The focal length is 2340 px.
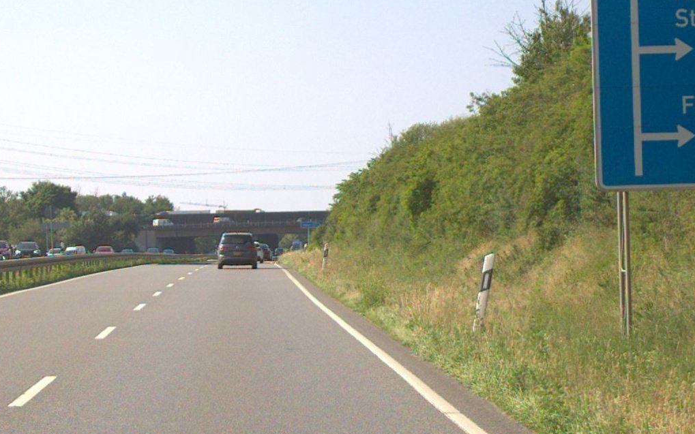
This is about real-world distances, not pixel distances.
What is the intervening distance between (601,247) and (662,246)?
5908 millimetres

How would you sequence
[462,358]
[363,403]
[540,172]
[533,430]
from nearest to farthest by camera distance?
[533,430] < [363,403] < [462,358] < [540,172]

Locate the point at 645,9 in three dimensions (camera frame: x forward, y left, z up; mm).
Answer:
(28549, -3609, 2501)

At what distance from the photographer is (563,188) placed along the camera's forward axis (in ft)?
156

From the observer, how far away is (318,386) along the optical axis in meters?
22.1

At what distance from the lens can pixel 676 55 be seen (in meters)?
28.6

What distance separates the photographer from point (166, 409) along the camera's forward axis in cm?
1939

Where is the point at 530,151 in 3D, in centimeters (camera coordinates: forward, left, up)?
(5764, -448, 159)

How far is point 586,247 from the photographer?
45.3 m

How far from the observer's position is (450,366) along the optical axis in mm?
25392

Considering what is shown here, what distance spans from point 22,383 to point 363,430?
613cm

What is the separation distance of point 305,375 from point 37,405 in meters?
4.85

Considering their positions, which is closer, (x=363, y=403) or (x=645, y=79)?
(x=363, y=403)

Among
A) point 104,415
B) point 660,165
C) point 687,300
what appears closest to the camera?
point 104,415

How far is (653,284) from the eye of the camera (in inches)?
1303

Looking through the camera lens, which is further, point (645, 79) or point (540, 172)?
point (540, 172)

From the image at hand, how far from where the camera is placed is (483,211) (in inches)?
2475

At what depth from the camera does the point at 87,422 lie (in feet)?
58.6

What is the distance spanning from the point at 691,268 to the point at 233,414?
50.0ft

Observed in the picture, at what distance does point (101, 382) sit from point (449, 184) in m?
54.9

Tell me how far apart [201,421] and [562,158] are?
1278 inches

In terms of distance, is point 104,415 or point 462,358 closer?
point 104,415

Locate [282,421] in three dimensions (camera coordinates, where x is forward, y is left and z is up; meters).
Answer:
(18.03, 0.50, -1.57)
